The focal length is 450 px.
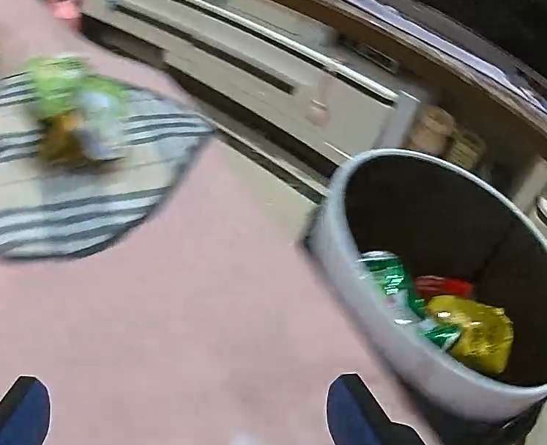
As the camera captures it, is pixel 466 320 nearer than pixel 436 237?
Yes

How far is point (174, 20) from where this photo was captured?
123.2 centimetres

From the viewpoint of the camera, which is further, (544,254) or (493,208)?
(493,208)

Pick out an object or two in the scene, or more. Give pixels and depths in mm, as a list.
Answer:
- pink worktop (132, 338): 184 mm
- trash bin (440, 361): 196 mm

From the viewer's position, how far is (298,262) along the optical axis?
0.247 metres

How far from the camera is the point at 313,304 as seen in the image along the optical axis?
227 millimetres

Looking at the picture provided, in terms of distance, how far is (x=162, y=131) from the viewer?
296 millimetres

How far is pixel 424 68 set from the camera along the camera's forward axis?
949 millimetres

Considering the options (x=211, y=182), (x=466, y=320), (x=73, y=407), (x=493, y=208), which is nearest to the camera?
(x=73, y=407)

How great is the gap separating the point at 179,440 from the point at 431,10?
117.5 cm

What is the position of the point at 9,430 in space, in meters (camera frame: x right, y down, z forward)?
(-0.052, 0.042, 0.073)

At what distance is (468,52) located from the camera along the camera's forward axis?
3.324ft

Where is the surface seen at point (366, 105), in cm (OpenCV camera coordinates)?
(22.9, -27.8, 104.9)

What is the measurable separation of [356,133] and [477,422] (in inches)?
37.40

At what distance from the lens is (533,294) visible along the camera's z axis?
31.1 cm

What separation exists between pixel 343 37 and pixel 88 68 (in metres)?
0.958

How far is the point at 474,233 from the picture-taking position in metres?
0.354

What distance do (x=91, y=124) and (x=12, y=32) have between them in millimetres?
227
